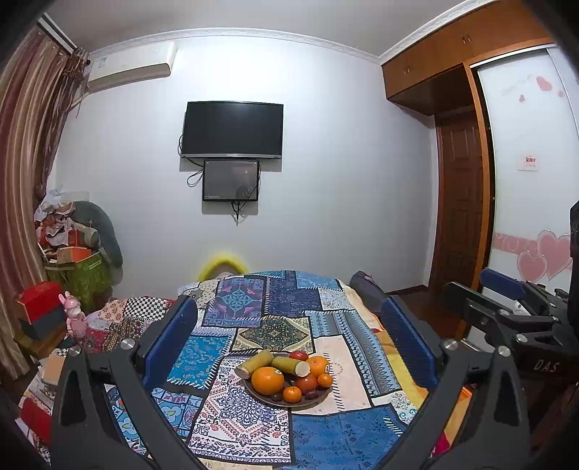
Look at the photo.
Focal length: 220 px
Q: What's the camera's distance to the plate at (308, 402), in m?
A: 0.34
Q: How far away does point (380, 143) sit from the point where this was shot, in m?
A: 1.79
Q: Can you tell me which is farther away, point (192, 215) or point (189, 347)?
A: point (192, 215)
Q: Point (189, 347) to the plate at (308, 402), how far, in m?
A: 0.37
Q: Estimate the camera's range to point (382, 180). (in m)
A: 1.85
